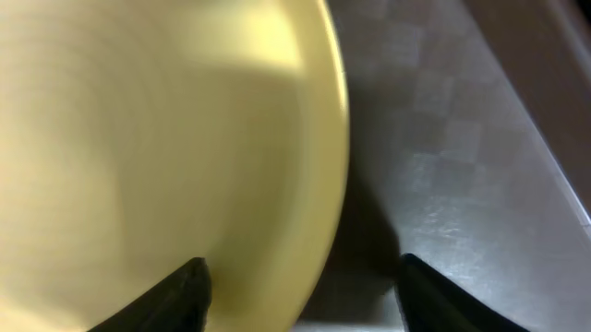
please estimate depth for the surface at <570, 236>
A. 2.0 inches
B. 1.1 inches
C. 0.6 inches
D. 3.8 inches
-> D
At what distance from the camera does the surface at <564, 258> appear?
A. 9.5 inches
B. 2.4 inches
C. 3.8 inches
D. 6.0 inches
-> C
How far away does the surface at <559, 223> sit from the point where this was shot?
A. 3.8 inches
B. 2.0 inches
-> A
